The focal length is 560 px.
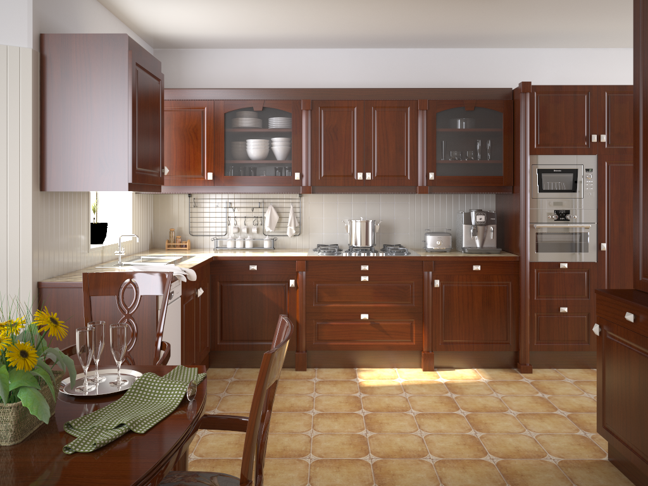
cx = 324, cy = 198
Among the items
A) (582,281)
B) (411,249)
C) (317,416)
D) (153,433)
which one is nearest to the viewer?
(153,433)

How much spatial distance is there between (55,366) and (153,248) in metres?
3.08

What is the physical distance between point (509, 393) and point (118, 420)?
2925mm

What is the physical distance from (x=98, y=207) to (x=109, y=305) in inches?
59.4

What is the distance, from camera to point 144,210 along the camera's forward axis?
4347mm

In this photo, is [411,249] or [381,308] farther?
[411,249]

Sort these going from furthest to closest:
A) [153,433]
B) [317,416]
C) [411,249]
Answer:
[411,249]
[317,416]
[153,433]

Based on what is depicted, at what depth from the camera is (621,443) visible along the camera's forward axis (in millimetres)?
2384

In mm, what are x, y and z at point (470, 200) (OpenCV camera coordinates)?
(1193, 22, 4557)

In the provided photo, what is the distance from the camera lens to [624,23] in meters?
3.92

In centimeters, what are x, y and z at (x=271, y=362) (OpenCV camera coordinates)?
(-10, 31, 104)

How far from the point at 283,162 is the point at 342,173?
44 cm

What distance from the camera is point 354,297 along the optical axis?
3988 mm

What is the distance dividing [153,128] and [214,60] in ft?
5.40

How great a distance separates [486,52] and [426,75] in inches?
20.6

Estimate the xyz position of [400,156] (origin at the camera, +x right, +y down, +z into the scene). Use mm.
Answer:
(564, -305, 4102)

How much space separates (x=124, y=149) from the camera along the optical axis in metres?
2.76

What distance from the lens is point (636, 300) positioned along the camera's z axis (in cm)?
232

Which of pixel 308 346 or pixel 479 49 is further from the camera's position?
pixel 479 49

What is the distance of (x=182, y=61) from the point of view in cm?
458

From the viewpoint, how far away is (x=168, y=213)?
4.57 meters

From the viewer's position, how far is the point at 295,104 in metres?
4.11

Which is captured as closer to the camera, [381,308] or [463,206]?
[381,308]
